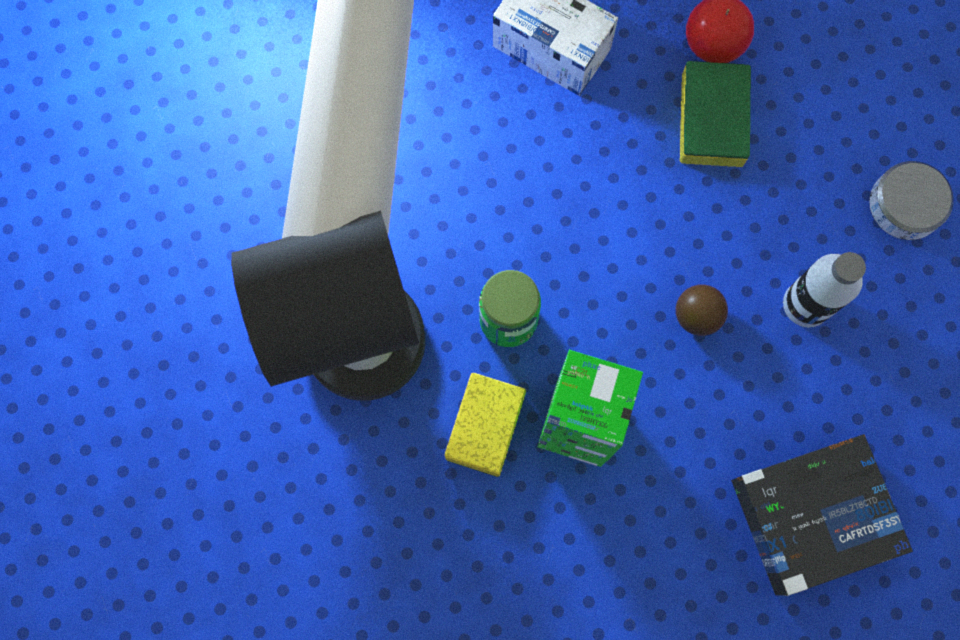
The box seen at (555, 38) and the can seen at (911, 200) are 0.44 m apart.
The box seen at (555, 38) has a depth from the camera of 1.24 m.
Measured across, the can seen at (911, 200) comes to 0.09 m.
